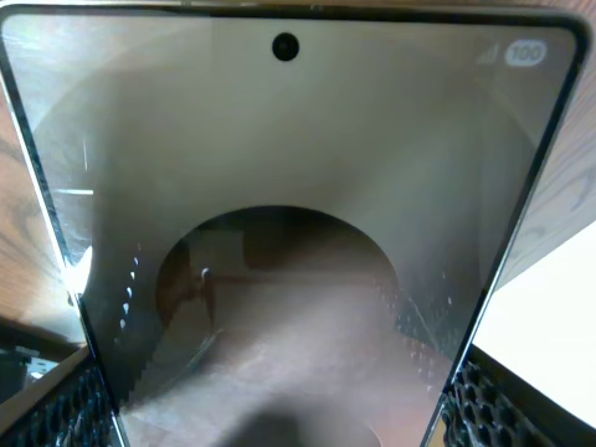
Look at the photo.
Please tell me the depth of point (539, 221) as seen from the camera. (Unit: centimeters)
~49.6 cm
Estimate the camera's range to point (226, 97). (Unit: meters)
~0.060 m
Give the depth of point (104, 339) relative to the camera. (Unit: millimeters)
~83 mm
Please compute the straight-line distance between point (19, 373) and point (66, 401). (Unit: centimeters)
~51.7 cm
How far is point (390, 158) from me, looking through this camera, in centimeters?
~6.6 cm
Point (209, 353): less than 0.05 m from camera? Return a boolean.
False
